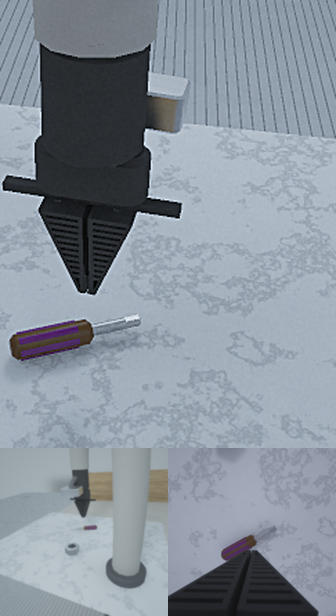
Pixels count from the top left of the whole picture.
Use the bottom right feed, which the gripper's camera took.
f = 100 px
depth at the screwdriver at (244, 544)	13.8 cm
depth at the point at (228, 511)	14.7 cm
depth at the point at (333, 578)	15.3 cm
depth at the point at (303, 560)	15.2 cm
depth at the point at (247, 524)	14.8 cm
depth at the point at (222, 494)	14.2 cm
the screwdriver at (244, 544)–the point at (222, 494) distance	7.7 cm
